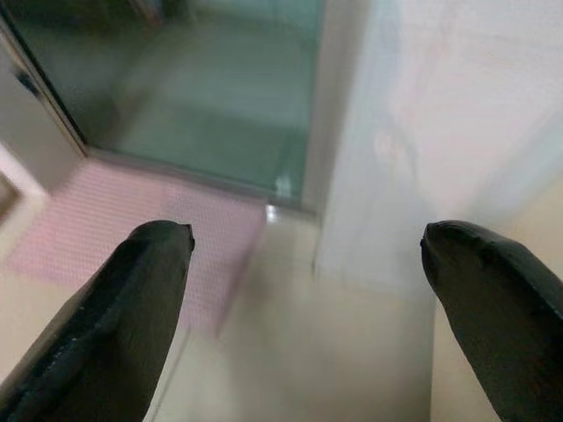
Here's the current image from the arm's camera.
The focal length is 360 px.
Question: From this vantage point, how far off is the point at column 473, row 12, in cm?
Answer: About 32.1 centimetres.

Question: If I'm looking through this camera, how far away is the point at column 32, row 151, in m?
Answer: 0.847 metres or so.

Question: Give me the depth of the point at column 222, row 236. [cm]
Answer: It's 86.3 centimetres away.

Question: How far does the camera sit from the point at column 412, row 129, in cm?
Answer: Approximately 43.5 centimetres.

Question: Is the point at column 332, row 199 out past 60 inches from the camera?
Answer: no

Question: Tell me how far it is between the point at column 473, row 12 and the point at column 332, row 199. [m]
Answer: roughly 0.363 metres

